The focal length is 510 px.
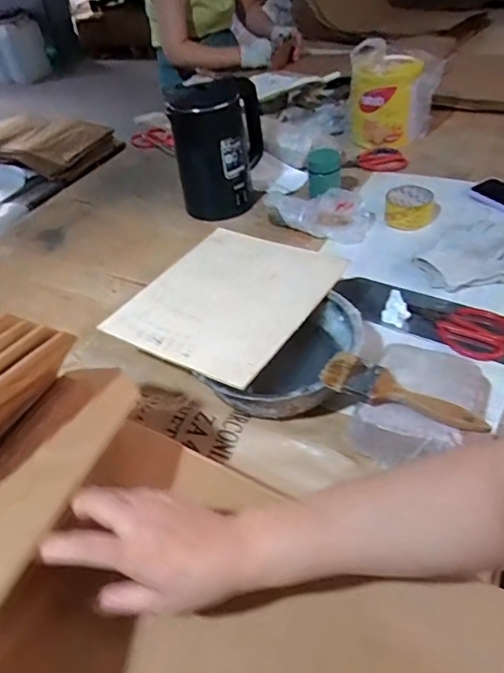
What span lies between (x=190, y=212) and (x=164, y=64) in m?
1.19

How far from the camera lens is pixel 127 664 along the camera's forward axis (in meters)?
0.38

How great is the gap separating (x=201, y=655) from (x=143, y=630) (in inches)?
1.94

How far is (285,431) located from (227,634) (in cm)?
25.1

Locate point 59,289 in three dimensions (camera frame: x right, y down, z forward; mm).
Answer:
(-348, -86, 933)

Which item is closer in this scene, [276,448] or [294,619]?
[294,619]

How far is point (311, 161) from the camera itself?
102.0 centimetres

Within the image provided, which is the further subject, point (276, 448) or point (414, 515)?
point (276, 448)

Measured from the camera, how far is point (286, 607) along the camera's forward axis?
0.42 m

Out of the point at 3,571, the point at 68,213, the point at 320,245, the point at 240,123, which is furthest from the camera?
the point at 68,213

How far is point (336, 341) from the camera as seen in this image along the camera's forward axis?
680 mm

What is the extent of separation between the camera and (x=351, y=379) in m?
0.56

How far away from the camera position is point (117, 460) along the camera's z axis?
0.53 metres

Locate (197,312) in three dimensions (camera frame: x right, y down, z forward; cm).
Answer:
(-7.3, -3.2, 69.0)

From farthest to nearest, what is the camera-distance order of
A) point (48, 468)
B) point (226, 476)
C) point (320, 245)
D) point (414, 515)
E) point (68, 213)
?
point (68, 213) > point (320, 245) > point (226, 476) > point (48, 468) > point (414, 515)

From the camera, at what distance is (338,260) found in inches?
29.61

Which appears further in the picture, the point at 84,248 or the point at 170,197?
the point at 170,197

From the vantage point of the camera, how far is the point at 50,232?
3.604 feet

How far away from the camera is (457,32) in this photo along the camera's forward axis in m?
1.64

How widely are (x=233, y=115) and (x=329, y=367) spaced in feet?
2.21

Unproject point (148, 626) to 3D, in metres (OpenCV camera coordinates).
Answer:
(-0.081, 0.227, 0.401)

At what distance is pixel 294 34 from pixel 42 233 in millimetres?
1527

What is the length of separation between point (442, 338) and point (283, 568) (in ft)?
1.49
